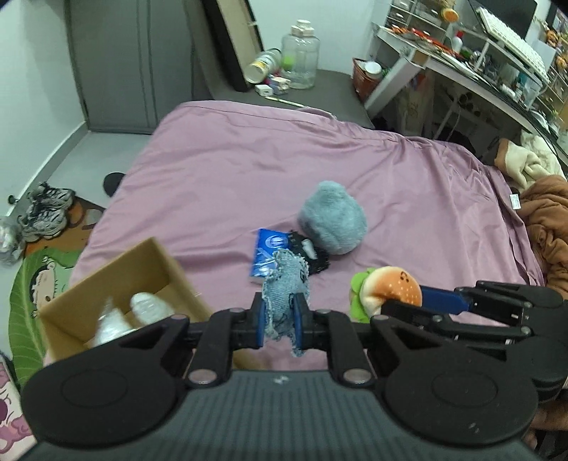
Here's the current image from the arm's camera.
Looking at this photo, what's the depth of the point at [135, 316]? About 27.0 centimetres from the camera.
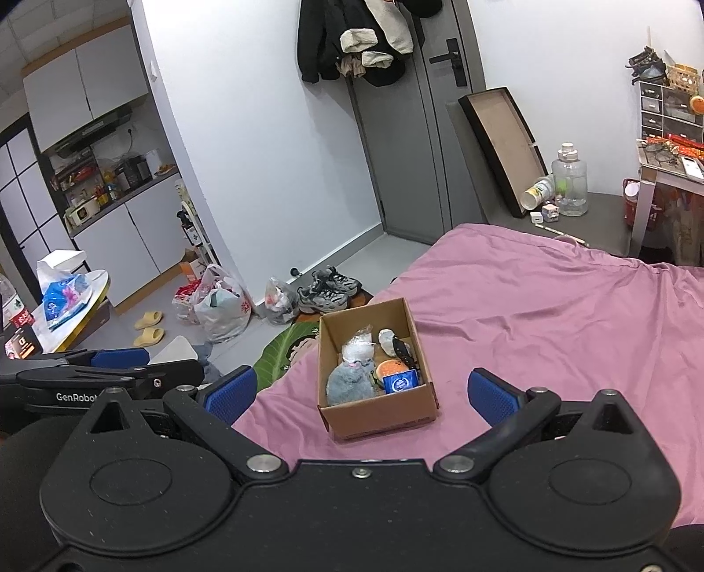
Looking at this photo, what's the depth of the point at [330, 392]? About 45.9 centimetres from the camera.
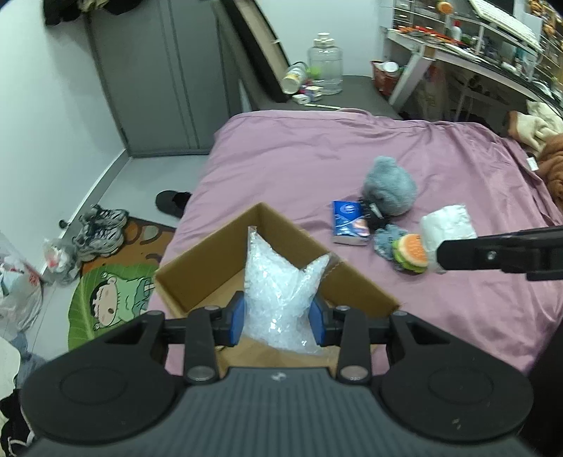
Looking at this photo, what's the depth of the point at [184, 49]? About 93.3 centimetres from the camera.
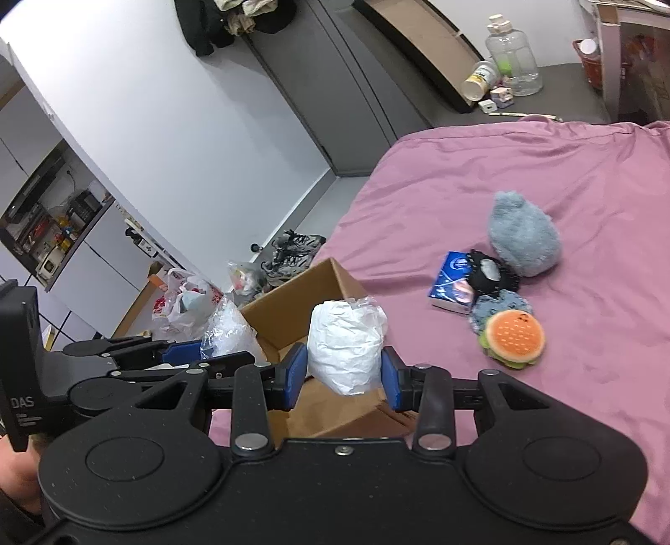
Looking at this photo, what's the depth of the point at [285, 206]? About 159.0 centimetres from the camera.
